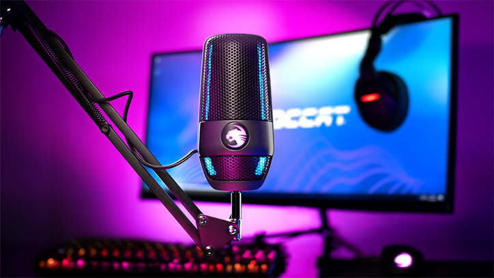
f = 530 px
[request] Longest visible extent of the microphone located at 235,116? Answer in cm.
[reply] 20.2
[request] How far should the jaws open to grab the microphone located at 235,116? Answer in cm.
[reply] 7.1
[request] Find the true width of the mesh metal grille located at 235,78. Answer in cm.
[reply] 6.6
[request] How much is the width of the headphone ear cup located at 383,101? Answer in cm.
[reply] 8.2
